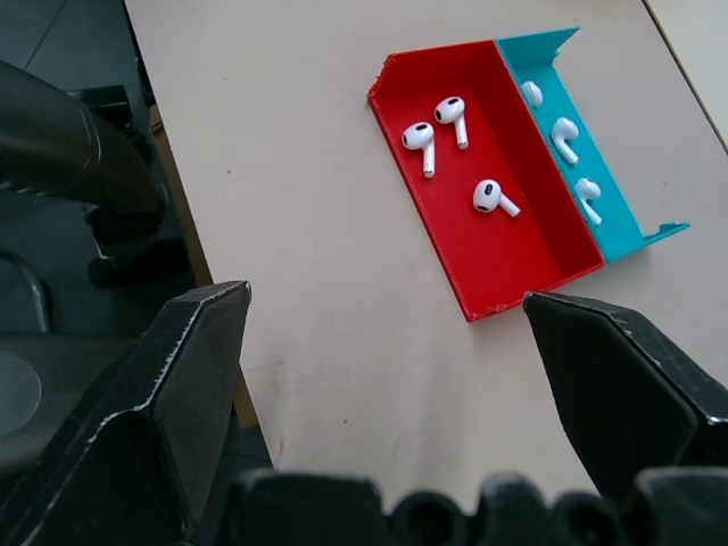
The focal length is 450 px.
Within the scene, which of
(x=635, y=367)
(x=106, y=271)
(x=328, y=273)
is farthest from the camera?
(x=106, y=271)

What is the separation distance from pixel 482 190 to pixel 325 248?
10.0cm

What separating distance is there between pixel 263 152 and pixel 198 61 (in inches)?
2.46

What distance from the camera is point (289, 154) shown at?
0.242 meters

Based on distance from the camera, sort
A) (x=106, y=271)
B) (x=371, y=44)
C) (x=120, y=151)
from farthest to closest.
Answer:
1. (x=106, y=271)
2. (x=120, y=151)
3. (x=371, y=44)

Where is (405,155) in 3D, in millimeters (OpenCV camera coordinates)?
(28, -68, 264)

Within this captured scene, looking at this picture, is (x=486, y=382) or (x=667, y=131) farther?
(x=667, y=131)

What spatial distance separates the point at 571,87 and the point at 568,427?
11.77 inches

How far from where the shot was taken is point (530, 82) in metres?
0.290

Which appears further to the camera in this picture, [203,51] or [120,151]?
[120,151]

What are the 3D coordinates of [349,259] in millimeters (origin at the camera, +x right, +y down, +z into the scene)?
(-4, -6, 235)

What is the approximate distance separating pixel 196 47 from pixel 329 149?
3.59 inches

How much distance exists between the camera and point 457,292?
245 mm

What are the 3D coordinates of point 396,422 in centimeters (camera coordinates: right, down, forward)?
(1.9, 7.4, 21.8)

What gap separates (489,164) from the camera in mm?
276

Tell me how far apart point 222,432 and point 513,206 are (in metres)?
0.229

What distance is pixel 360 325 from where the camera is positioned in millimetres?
227

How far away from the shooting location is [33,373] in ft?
0.981

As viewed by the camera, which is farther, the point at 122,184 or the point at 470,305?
the point at 122,184

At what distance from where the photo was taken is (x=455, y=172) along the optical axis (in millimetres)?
269

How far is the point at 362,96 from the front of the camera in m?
0.266

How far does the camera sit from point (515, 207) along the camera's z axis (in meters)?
0.267

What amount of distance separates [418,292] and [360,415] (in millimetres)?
70
